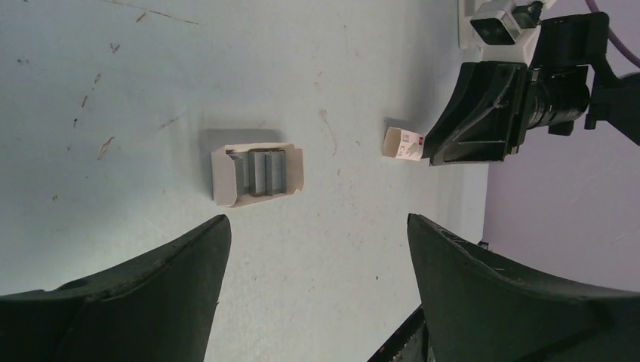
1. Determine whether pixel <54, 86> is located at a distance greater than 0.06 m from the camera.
Yes
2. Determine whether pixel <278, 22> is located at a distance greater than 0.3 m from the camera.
No
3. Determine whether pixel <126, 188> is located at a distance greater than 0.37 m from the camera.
No
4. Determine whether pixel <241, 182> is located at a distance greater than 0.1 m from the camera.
Yes
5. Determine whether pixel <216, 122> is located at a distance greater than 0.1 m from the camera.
Yes
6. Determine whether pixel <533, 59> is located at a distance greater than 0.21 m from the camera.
Yes
